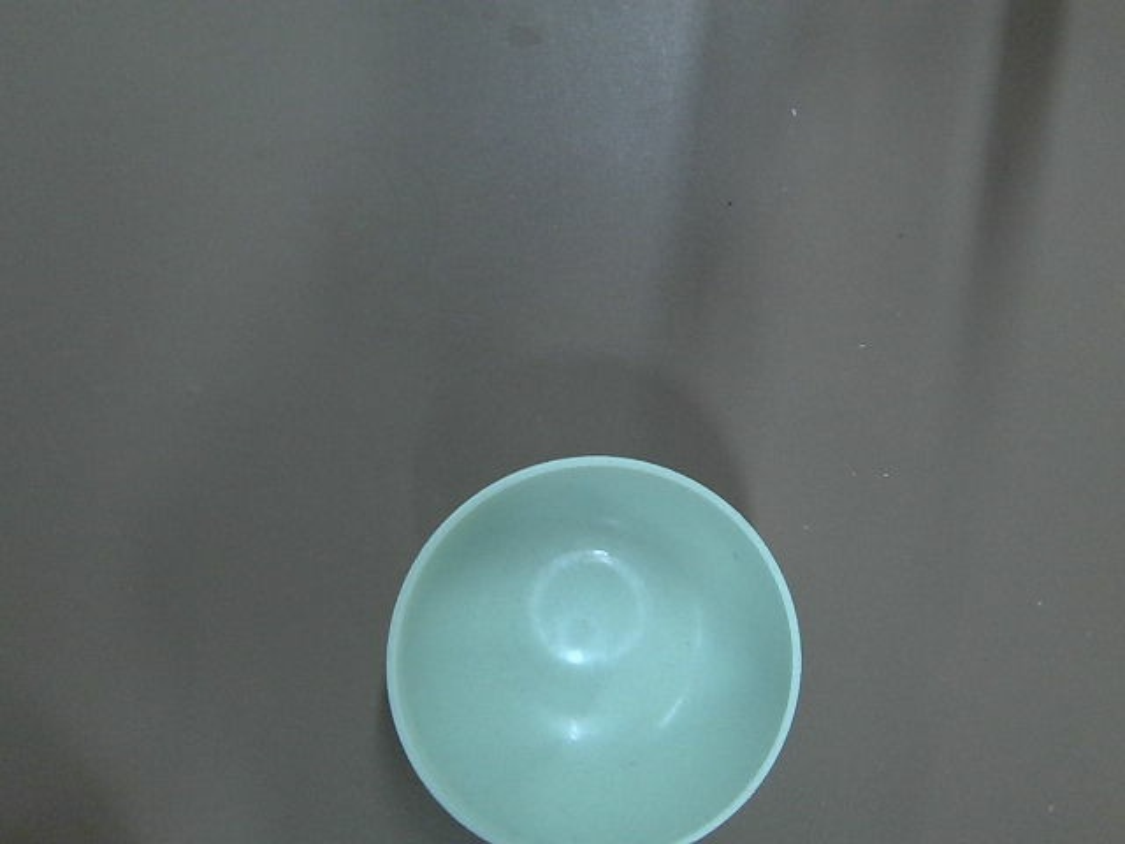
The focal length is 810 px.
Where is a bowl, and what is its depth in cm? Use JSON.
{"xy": [595, 642], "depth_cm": 31.5}
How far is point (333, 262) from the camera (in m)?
0.315
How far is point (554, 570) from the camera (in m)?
0.314
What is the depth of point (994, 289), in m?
0.327
